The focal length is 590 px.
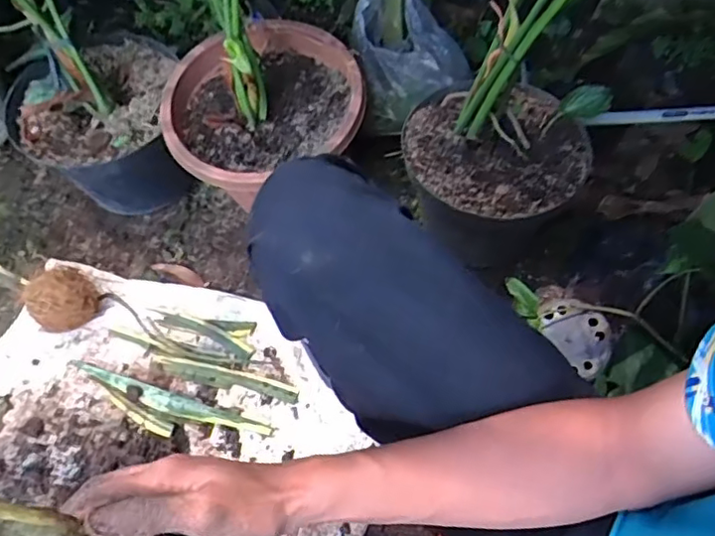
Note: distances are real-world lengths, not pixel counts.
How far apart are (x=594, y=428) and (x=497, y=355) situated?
0.270 feet

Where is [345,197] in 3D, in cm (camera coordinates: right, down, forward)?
(-0.8, -4.9, 40.7)

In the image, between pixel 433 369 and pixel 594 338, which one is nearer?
pixel 433 369

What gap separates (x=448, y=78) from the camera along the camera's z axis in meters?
1.022

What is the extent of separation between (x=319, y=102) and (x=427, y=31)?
0.295m

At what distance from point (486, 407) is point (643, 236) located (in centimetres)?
66.1

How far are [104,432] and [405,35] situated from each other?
80.5 centimetres

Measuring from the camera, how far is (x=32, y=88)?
946 mm

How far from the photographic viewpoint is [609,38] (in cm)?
104.9

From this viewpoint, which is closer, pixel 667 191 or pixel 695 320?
pixel 695 320

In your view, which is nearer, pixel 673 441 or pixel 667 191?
pixel 673 441

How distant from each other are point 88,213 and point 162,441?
0.453 metres

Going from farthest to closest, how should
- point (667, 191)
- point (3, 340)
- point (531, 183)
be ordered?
point (667, 191) → point (3, 340) → point (531, 183)

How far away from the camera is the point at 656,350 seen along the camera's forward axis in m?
0.771

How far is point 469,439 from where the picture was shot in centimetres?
40.3

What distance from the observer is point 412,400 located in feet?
1.414

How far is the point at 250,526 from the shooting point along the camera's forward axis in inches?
13.48

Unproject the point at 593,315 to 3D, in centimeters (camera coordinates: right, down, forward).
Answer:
(31.7, 6.3, 77.9)

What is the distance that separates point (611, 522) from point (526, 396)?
0.345ft

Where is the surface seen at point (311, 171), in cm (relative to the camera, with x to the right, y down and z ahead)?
(-3.3, -6.9, 42.6)

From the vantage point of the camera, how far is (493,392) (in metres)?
0.433

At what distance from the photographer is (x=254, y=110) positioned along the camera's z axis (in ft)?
2.826

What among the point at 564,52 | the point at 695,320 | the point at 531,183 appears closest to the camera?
the point at 695,320
